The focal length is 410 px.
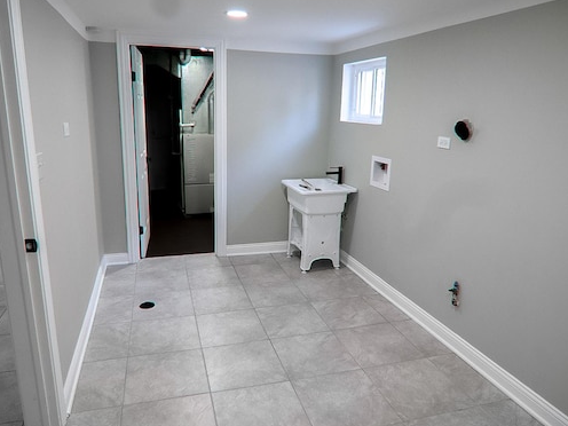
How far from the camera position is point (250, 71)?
386cm

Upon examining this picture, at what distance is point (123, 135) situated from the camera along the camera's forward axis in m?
3.66

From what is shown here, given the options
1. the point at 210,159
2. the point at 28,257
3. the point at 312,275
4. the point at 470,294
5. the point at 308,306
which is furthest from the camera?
the point at 210,159

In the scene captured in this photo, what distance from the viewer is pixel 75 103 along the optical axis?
2.70 metres

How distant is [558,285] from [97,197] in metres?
3.40

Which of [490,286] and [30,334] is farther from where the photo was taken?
[490,286]

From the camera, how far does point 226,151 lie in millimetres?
3969

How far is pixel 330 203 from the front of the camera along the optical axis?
3750mm

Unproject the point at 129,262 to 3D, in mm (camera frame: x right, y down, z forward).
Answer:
(-1502, 483, 3969)

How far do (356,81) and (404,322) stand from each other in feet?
7.36

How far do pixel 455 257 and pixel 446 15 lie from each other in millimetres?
1524

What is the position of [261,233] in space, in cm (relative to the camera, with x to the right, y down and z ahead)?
(-24, 21, 432)

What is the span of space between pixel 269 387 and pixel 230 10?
2.32 m

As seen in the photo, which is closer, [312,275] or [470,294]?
[470,294]

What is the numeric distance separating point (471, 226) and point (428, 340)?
0.85 metres

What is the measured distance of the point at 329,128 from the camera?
14.0 ft

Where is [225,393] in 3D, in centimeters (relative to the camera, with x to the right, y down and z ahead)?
(-32, 97, 224)

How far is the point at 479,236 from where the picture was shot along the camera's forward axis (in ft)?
8.11

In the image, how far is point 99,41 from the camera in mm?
3403

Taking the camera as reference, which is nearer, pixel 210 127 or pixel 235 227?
pixel 235 227

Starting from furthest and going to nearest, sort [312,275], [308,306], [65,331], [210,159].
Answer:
1. [210,159]
2. [312,275]
3. [308,306]
4. [65,331]

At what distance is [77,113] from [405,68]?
93.7 inches

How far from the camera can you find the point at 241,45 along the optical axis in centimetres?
376
